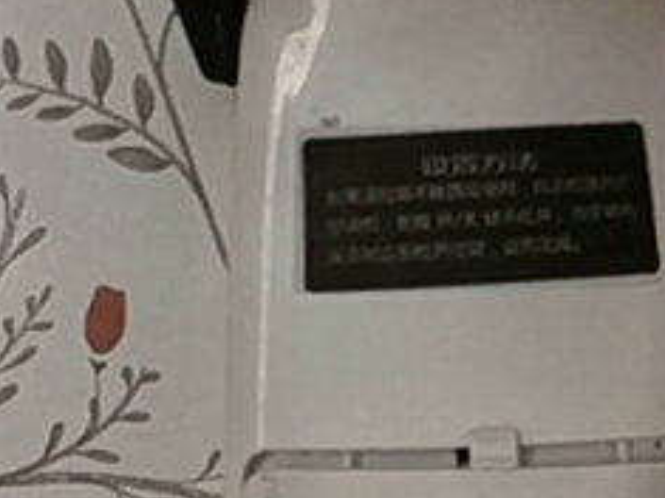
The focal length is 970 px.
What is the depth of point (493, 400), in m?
0.09
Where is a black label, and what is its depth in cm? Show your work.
Location: (488, 207)
Edge pixels: (306, 216), (651, 199)
Size in pixels = √((651 − 306)² + (216 − 199)²) = 345 px
Actual size ≈ 3.6 cm
Distance = focal length × actual size / size in pixels = 970 × 3.6 / 345 = 10.1 cm
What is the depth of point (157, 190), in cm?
12.0
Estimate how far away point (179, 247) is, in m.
0.12
